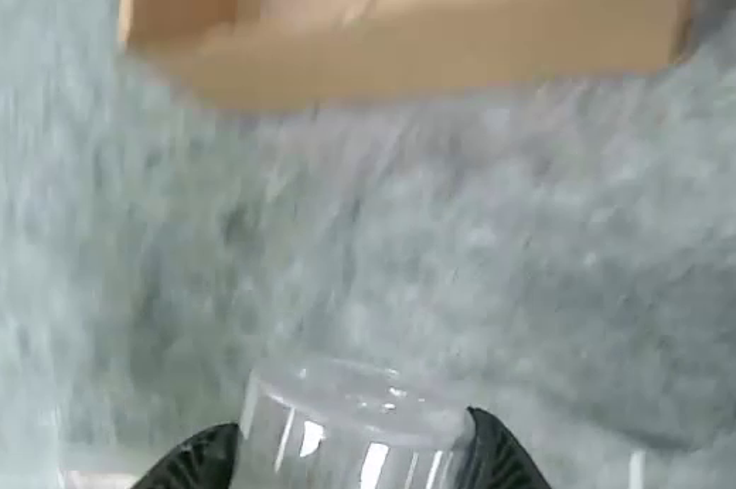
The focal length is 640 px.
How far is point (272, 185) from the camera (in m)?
0.237
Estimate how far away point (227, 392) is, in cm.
23.5
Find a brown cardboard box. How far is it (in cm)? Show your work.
Position in the image: (252, 52)
Edges: (135, 53), (681, 53)
Apparent span = 681 − 135 = 546 px
Actual span ≈ 16.6 cm
Depth = focal length × actual span / apparent span = 640 × 16.6 / 546 = 19.5 cm
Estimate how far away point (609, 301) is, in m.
0.193
